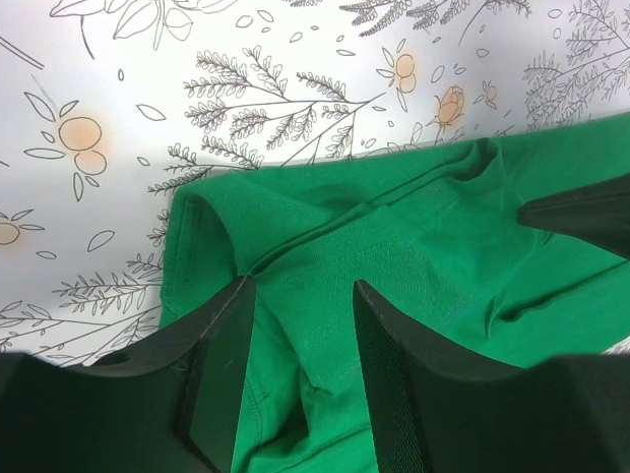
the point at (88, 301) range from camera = 15.2 centimeters
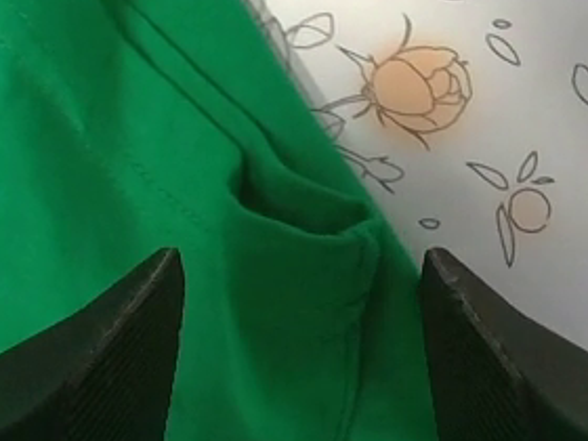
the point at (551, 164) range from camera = 14.1 centimeters
